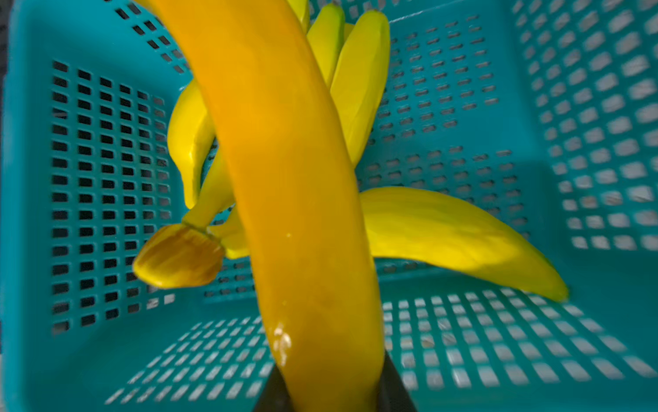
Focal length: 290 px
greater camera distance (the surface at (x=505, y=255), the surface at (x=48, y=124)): The surface at (x=48, y=124)
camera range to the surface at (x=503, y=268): 15.4 cm
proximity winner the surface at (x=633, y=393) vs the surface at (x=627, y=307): The surface at (x=633, y=393)
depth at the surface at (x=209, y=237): 16.8 cm
